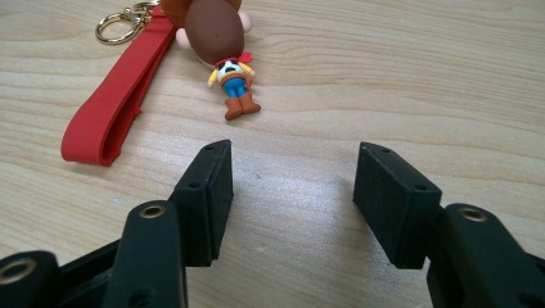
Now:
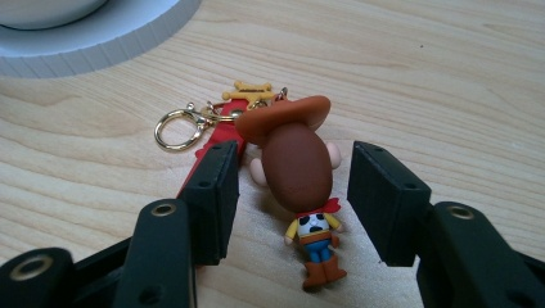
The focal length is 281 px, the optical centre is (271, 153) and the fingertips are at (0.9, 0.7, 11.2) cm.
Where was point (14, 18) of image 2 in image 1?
out of view
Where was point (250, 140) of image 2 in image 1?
[177, 23]
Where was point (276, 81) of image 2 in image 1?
out of view
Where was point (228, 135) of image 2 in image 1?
[162, 27]
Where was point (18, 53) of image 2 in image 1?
out of view
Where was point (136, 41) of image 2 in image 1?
out of view
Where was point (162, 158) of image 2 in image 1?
[104, 50]
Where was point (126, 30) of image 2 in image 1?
out of view
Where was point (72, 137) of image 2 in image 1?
[16, 42]
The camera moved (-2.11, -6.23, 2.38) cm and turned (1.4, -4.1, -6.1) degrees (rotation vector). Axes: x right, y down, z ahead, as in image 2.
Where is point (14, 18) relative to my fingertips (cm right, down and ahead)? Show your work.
In image 1: out of view, so can't triangulate
Estimated depth ≈ 14.1 cm
Right of the camera ≈ -13.0 cm
Down from the camera ≈ -6.9 cm
From the fingertips = (right, down, depth) − fingertips = (-13.0, -6.9, 14.1) − (0.9, 0.7, 11.2) = (-13.9, -7.6, 2.9) cm
Is that point where the fingertips would close? no
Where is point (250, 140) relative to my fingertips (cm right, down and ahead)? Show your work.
In image 1: (177, 23)
Lens distortion: small
With the camera's turn undone = (177, 23) rotated by (-1.4, 4.1, 6.1) degrees = (213, 26)
Disparity in y = 26 − 140 = -114 px
Pixels from centre = 26 − 153 = -127 px
Depth = (focal length × move down − pixels from centre × move ahead) / disparity = (281 × (-6.23) − (-127) × 2.38) / (-114) = (-1750.63 − (-302.26)) / (-114) = -1448.37 / (-114) = 12.7 cm
Right of the camera = (x − centre x) × depth / focal length = (250 − 271) × 12.7 / 281 = -0.9 cm
Down from the camera = (y − centre y) × depth / focal length = (140 − 153) × 12.7 / 281 = -0.6 cm
From the fingertips = (right, down, depth) − fingertips = (-0.9, -0.6, 12.7) − (0.9, 0.7, 11.2) = (-1.8, -1.3, 1.5) cm
Is that point where the fingertips would close? no
